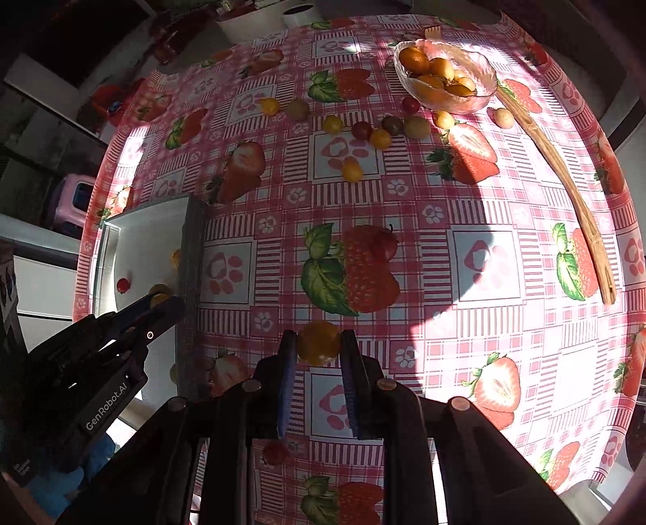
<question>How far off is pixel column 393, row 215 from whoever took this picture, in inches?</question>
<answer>About 8.1 in.</answer>
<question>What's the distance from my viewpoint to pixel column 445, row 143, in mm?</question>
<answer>It's roughly 204 mm from the lens.</answer>
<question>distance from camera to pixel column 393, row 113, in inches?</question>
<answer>It's roughly 8.8 in from the lens.</answer>
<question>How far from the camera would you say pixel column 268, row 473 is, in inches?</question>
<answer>Somewhere near 7.6 in.</answer>
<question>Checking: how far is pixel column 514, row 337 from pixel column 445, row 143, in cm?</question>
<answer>19.8 cm</answer>
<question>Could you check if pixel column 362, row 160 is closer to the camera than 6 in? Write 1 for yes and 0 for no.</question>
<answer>0</answer>
